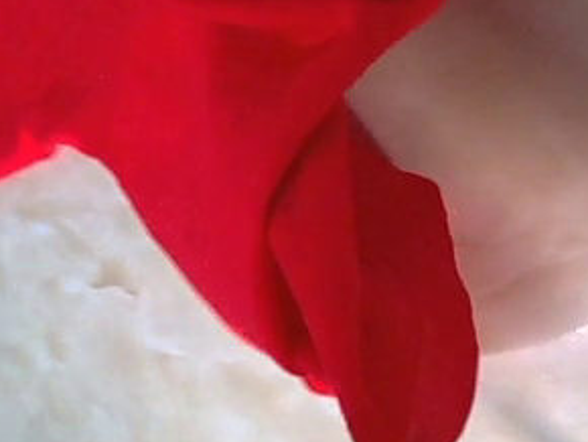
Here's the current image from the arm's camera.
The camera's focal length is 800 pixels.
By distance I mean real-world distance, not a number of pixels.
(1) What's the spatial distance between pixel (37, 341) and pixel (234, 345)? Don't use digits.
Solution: Twelve centimetres
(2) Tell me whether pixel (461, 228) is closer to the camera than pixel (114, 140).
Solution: Yes
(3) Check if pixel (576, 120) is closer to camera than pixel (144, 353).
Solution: Yes
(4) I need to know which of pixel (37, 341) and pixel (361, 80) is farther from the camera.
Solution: Pixel (37, 341)
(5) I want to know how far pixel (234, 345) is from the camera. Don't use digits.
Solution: Twenty-six centimetres
